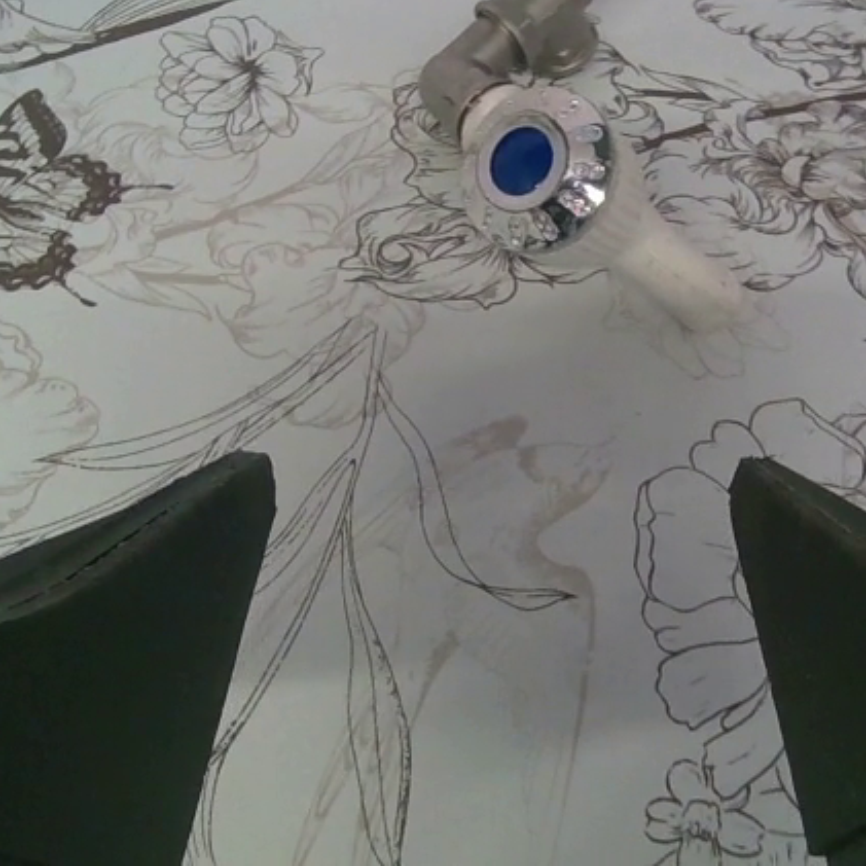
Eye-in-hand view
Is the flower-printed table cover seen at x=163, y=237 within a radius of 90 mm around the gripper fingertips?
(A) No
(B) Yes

(A)

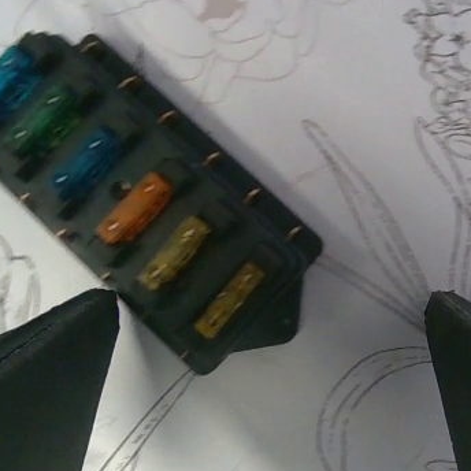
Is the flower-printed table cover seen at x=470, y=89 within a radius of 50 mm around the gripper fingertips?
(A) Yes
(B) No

(B)

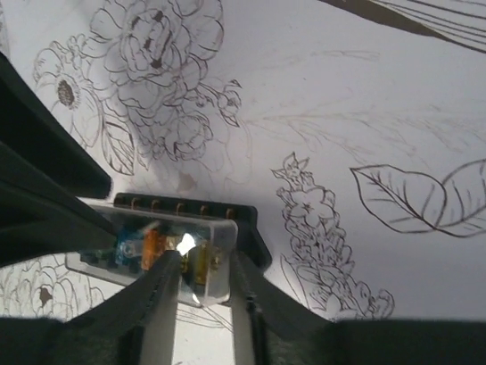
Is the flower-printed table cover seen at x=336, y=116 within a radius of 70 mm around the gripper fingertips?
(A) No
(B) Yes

(A)

